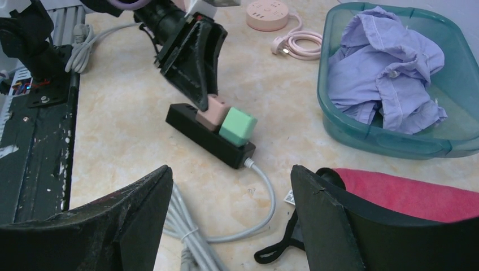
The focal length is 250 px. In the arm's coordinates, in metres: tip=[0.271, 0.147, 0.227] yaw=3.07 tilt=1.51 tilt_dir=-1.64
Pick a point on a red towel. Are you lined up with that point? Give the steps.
Red towel: at (441, 203)
Spot straight below the gripper: (233, 250)
Offset right in the image ~ 0.287 m
Offset up in the image ~ 0.055 m
Image right, in the arm's axes = (cos(yaw), sin(yaw)) = (cos(3.07), sin(3.07)) = (-0.997, 0.072)
Image up, in the arm's axes = (-sin(yaw), cos(yaw)) = (-0.072, -0.997)
Move = offset right * image right + offset up * image up = 0.287 * (-0.997, 0.072) + 0.055 * (-0.072, -0.997) = (-0.290, -0.034) m
Target = tip + move = (0.271, 0.147) + (-0.290, -0.034) = (-0.019, 0.113) m
Distance to move = sqrt((-0.290)**2 + (-0.034)**2) = 0.292 m
Lined up (within 0.02 m)? 0.292 >= 0.02, so no
